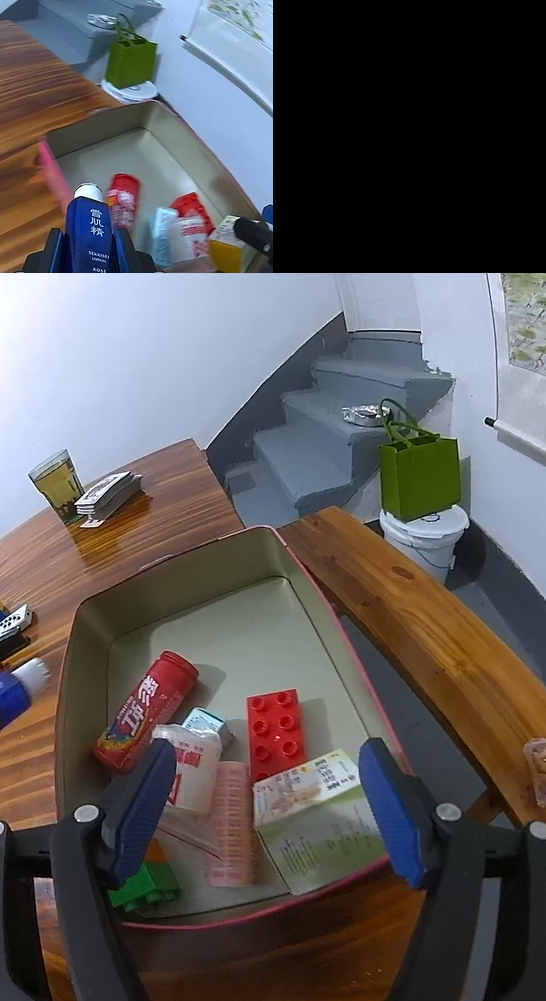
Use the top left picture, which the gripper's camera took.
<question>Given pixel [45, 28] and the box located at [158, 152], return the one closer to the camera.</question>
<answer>box located at [158, 152]</answer>
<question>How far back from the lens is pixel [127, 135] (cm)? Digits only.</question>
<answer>32.9</answer>
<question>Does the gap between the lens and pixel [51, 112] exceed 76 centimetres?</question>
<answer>no</answer>
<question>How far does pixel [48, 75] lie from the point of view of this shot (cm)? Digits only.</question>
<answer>39.2</answer>
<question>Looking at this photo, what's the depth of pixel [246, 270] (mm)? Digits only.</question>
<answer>195</answer>
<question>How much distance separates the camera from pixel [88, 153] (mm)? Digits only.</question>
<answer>281</answer>
